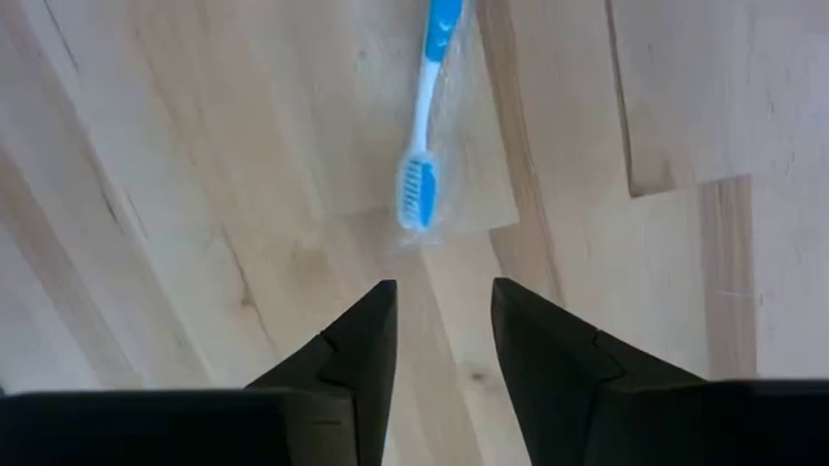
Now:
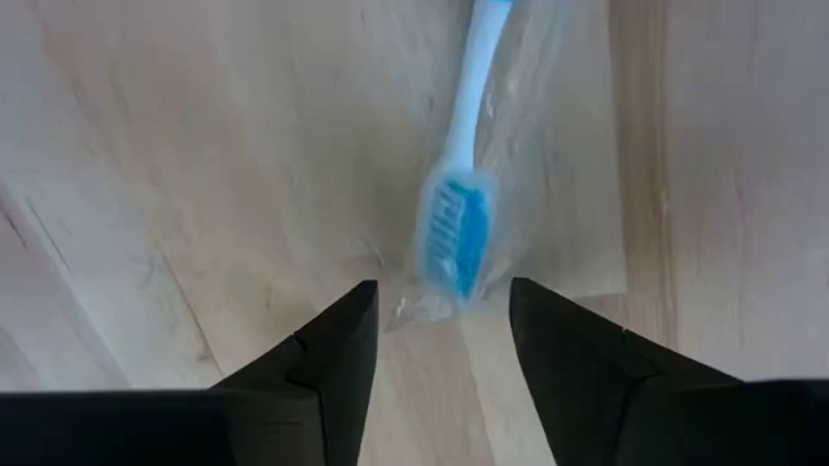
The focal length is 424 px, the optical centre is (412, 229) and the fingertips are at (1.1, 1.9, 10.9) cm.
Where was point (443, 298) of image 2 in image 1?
[412, 237]
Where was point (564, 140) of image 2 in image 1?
[472, 129]
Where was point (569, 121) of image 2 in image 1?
[475, 119]
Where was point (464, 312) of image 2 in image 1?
[425, 244]
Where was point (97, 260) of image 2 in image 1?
[172, 233]
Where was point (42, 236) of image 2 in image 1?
[132, 219]
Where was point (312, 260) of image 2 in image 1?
[325, 219]
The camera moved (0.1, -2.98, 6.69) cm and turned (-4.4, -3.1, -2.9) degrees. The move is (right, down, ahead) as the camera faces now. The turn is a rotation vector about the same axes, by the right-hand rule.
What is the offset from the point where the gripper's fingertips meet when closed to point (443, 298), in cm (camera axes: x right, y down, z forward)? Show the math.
In image 1: (412, 237)
Lens distortion: small
Without the rotation = (412, 237) rotated by (4.4, 3.1, 2.9) degrees = (435, 205)
Shift in y = 205 - 298 = -93 px
Pixels from centre = 205 - 229 = -24 px
Depth = (focal length · move down - pixels from centre · move ahead) / shift = (424 · (-2.98) - (-24) · 6.69) / (-93) = (-1263.52 - (-160.56)) / (-93) = -1102.96 / (-93) = 11.9 cm
Right of the camera = (x - centre x) · depth / focal length = (443 - 412) · 11.9 / 424 = 0.9 cm
Down from the camera = (y - centre y) · depth / focal length = (298 - 229) · 11.9 / 424 = 1.9 cm
Offset = (right, down, depth) - fingertips = (0.9, 1.9, 11.9) - (1.1, 1.9, 10.9) = (-0.2, 0.0, 1.0) cm
Would the fingertips close on that exact spot? maybe
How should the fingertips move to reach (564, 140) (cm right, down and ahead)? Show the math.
In image 1: (472, 129)
Lens distortion: small
Without the rotation = (472, 129) rotated by (4.4, 3.1, 2.9) degrees = (503, 97)
Shift in x = 503 - 564 = -61 px
Pixels from centre = 503 - 412 = 91 px
Depth = (focal length · move right - pixels from centre · move ahead) / shift = (424 · 0.1 - 91 · 6.69) / (-61) = (42.4 - 608.79) / (-61) = -566.39 / (-61) = 9.3 cm
Right of the camera = (x - centre x) · depth / focal length = (564 - 412) · 9.3 / 424 = 3.3 cm
Down from the camera = (y - centre y) · depth / focal length = (140 - 229) · 9.3 / 424 = -2.0 cm
Offset = (right, down, depth) - fingertips = (3.3, -2.0, 9.3) - (1.1, 1.9, 10.9) = (2.2, -3.9, -1.6) cm
Would the fingertips close on that exact spot? no
